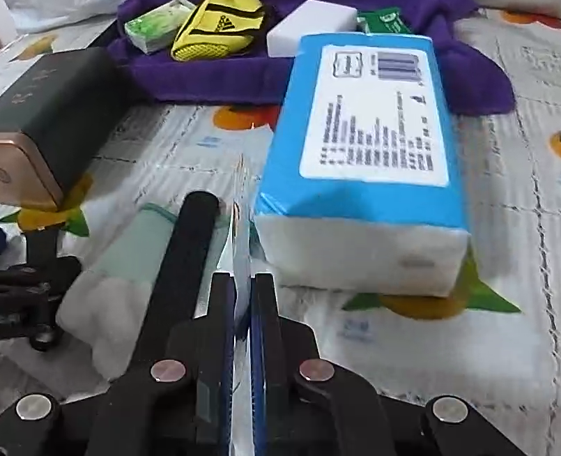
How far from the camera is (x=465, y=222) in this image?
159 mm

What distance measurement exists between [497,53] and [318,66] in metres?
0.22

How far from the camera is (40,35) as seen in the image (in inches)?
19.95

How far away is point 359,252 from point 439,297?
0.173 feet

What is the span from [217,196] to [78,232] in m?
0.09

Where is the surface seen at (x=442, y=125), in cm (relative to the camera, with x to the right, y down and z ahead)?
(7.8, -4.6, 19.0)

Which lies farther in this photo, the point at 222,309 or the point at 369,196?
the point at 369,196

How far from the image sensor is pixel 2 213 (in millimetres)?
270

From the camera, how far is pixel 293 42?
31.2cm

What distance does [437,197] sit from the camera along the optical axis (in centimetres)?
16.5

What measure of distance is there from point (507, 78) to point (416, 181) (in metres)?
0.19

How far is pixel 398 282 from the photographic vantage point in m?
0.19

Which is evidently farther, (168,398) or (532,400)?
(532,400)

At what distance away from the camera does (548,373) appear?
0.529 ft

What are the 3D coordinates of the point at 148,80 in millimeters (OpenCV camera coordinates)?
(-103, -115, 311)

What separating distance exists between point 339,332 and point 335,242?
0.146 feet

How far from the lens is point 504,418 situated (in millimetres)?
154

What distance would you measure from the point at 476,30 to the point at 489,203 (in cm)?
24.1

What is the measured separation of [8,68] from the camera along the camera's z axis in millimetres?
452

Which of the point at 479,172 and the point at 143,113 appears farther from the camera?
the point at 143,113

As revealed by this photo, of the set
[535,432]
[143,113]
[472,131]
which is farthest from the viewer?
[143,113]

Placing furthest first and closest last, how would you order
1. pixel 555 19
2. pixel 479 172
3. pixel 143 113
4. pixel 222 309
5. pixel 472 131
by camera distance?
pixel 555 19
pixel 143 113
pixel 472 131
pixel 479 172
pixel 222 309

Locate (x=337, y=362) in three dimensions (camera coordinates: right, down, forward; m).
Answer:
(0.026, 0.059, 0.181)
